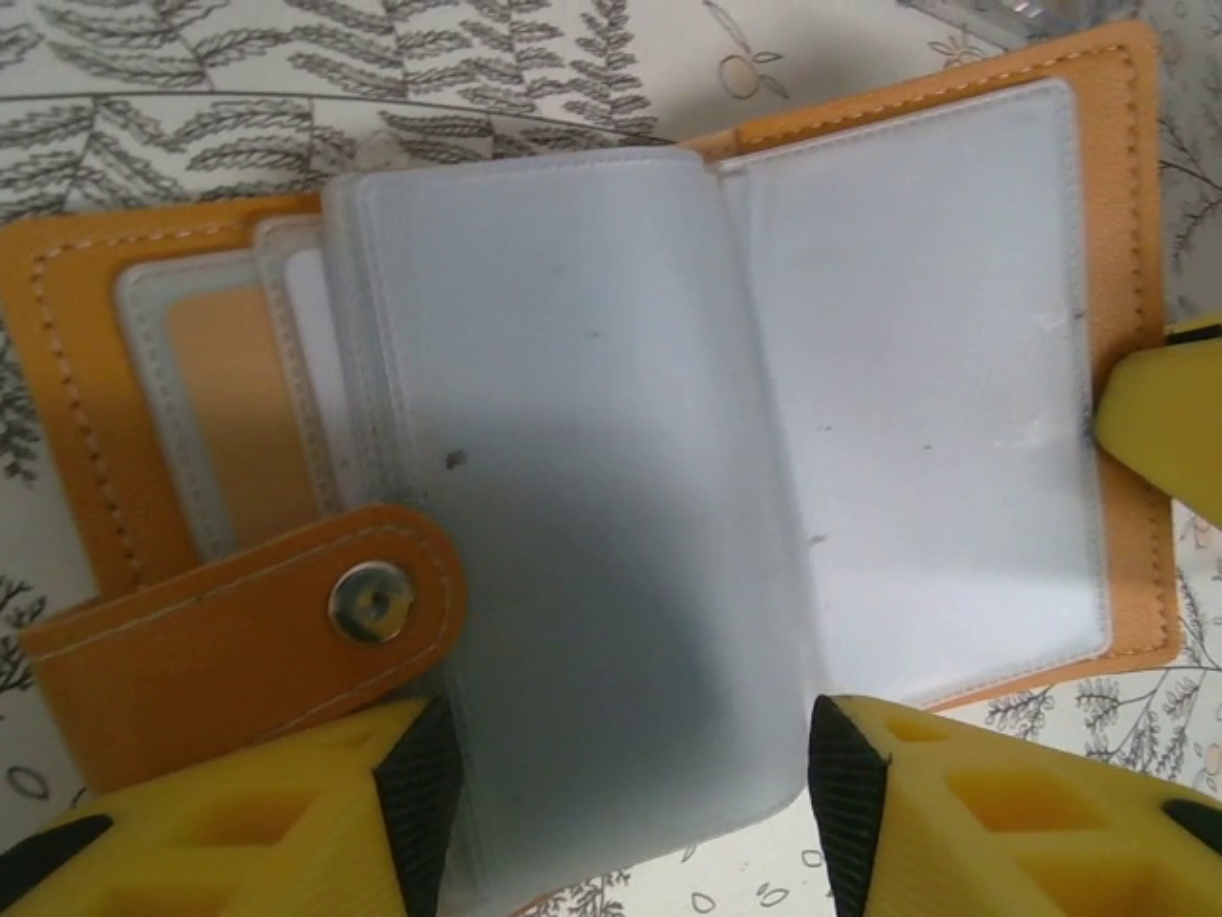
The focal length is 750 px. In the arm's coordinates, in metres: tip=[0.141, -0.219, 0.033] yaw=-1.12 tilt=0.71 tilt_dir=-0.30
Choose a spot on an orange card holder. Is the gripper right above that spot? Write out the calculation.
Orange card holder: pixel (172, 652)
Spot straight below the gripper: (600, 715)
Offset right in the image ≈ -0.050 m
Offset up in the image ≈ 0.014 m
Image right, in the arm's axes = (cos(yaw), sin(yaw)) = (cos(-1.12), sin(-1.12)) = (0.436, -0.900)
Image up, in the arm's axes = (-sin(yaw), cos(yaw)) = (0.900, 0.436)
Move = offset right * image right + offset up * image up = -0.050 * (0.436, -0.900) + 0.014 * (0.900, 0.436) = (-0.009, 0.051) m
Goal = tip + move = (0.141, -0.219) + (-0.009, 0.051) = (0.132, -0.168) m
Distance to move = sqrt((-0.009)^2 + 0.051^2) = 0.052 m
Lined up (within 0.02 m)? 0.052 >= 0.02, so no
